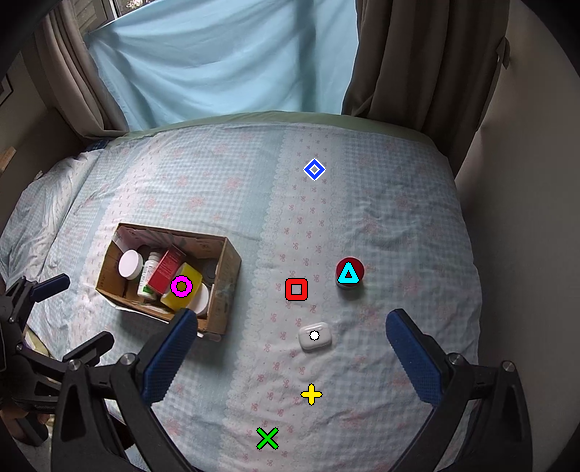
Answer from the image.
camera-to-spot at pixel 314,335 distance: 34.8 cm
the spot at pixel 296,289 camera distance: 39.7 cm
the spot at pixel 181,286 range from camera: 33.8 cm
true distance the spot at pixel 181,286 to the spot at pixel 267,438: 30.5 cm
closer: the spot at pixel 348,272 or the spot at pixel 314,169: the spot at pixel 348,272
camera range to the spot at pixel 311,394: 31.2 cm
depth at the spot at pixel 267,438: 27.5 cm
